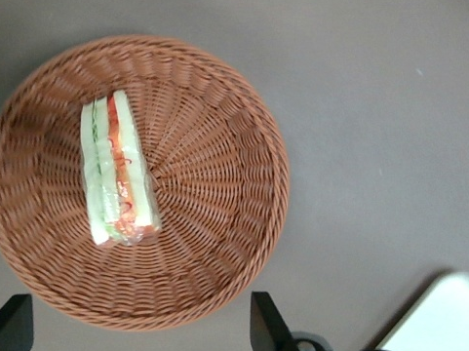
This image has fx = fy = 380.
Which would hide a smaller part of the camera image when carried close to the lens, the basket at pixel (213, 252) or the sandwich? The sandwich.
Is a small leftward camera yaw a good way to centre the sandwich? Yes.
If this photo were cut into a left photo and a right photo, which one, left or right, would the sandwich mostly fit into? Left.
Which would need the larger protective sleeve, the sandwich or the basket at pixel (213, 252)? The basket.
